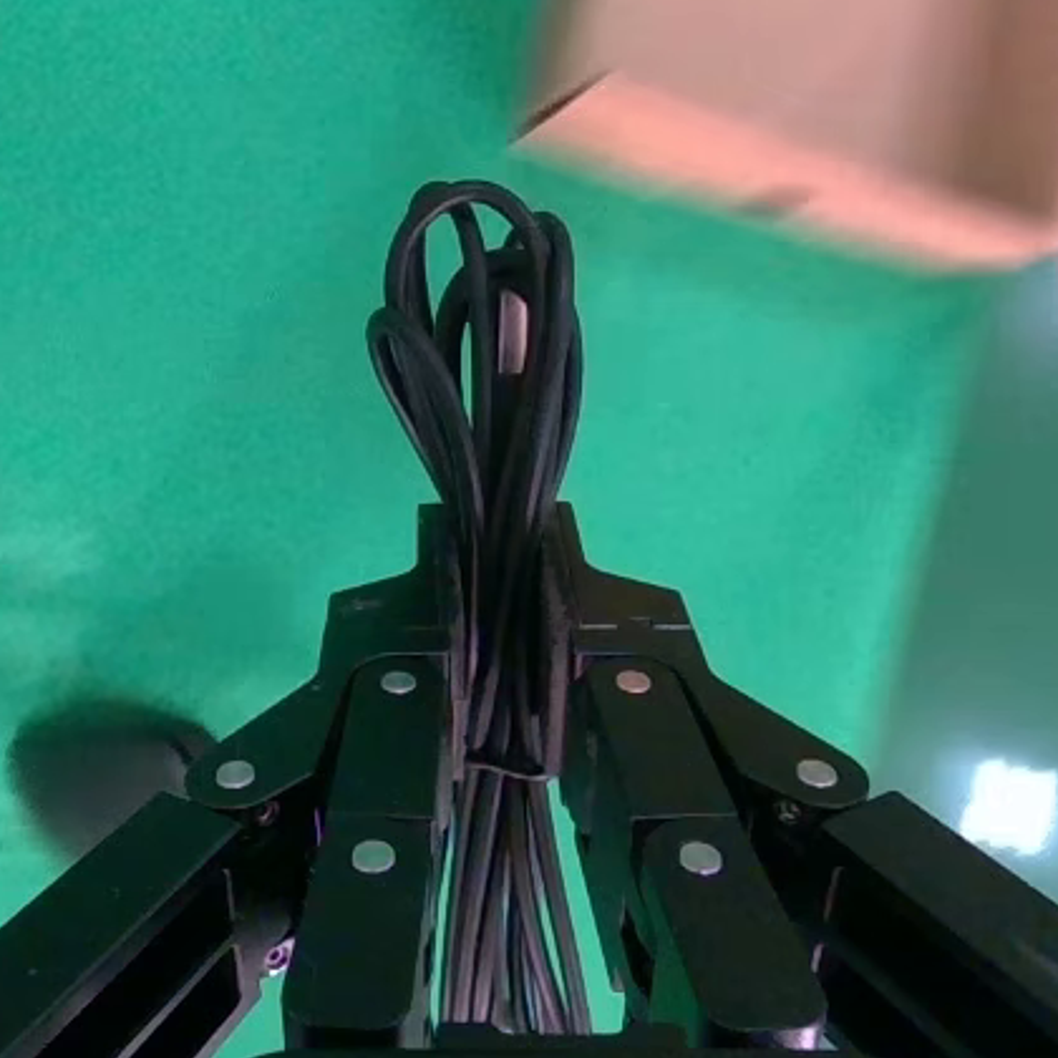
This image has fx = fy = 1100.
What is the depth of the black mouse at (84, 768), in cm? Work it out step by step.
Actual size ~ 5.3 cm
Opposite edges: (21, 809), (172, 714)
Size in pixels = sqrt((172 - 21)**2 + (809 - 714)**2) = 178 px
Depth = focal length * actual size / size in pixels = 1100 * 5.3 / 178 = 32.8 cm
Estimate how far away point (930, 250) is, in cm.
38.4
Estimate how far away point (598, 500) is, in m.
0.372
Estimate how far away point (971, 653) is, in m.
0.428
